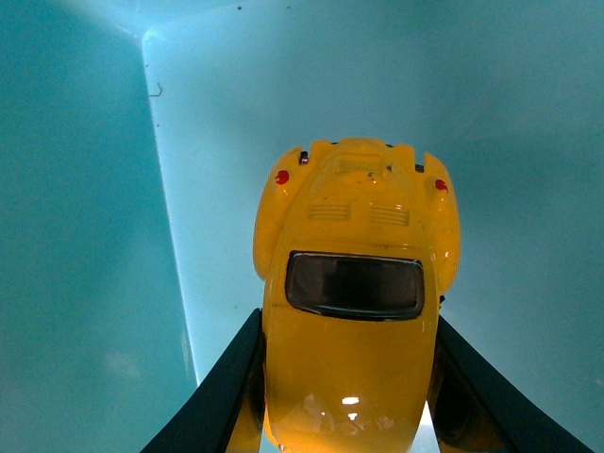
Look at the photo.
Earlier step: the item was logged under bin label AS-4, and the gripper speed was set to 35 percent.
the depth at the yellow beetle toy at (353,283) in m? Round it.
0.07 m
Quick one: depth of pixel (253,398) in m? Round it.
0.07 m
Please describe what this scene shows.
A yellow toy car with a dark rear window and small red tail lights is seen from above. It sits between two dark gripper fingers at the bottom of the view. Behind it is a smooth blue-green surface with raised sides, like the inside of a bin.
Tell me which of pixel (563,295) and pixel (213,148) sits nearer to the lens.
pixel (563,295)
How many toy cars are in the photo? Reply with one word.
One
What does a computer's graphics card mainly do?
It produces images for the display.
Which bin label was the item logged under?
The item was logged under bin label AS-4.
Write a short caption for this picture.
A yellow toy car sits between dark gripper fingers above a blue-green surface.
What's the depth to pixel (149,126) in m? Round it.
0.18 m
